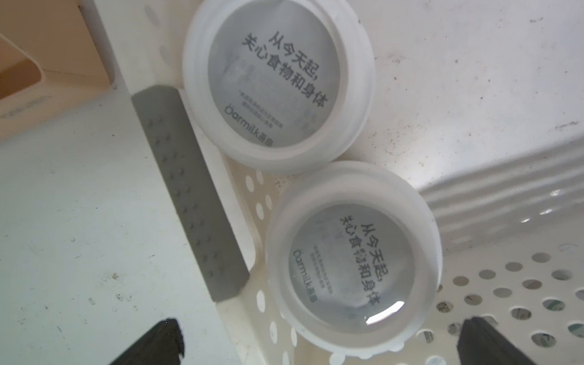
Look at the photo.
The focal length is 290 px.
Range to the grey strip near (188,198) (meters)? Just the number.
0.114

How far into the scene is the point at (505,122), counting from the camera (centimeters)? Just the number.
15.8

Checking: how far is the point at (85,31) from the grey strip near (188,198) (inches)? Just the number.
5.7

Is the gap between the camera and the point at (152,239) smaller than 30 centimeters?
yes

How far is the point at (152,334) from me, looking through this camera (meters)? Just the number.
0.091

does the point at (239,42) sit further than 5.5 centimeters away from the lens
yes

